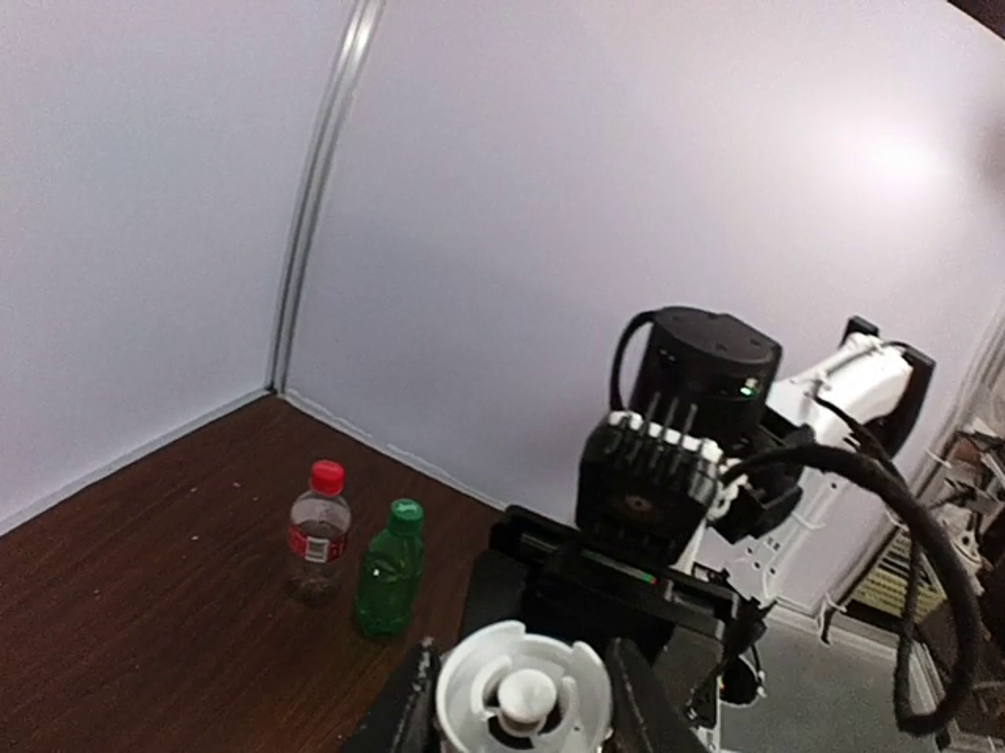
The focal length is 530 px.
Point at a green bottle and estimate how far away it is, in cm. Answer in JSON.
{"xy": [393, 560], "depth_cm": 45.0}
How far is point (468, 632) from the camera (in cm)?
15.8
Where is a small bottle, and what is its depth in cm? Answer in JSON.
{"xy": [319, 513], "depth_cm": 46.6}
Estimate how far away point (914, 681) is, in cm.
61.2
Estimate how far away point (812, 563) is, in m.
0.71
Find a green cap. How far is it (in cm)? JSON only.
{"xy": [405, 510], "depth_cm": 44.4}
